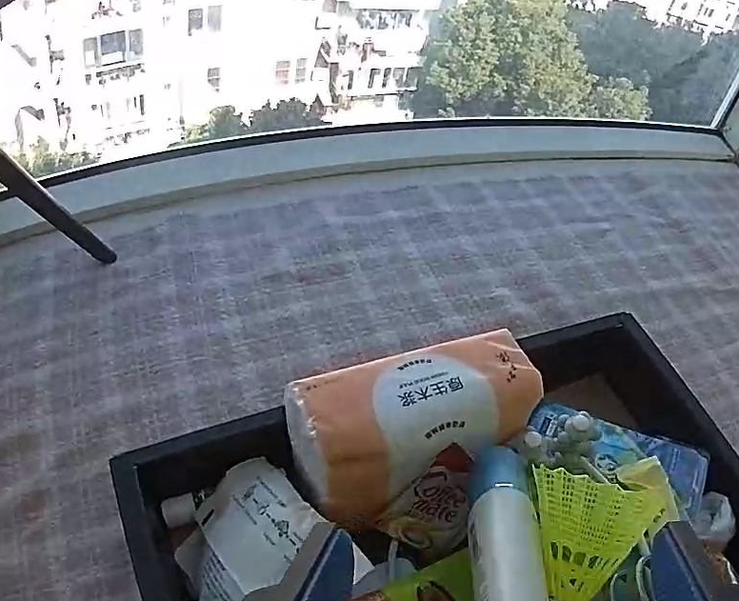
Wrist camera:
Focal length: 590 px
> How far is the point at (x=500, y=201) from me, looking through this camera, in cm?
51.0 centimeters.
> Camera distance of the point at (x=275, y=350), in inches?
14.7 inches.
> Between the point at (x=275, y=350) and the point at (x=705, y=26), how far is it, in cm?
57.2 centimeters.
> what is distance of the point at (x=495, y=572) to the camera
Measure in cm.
20.3 centimeters.
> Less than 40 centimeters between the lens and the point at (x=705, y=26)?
Nope.
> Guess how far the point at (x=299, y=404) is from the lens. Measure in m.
0.244 meters.
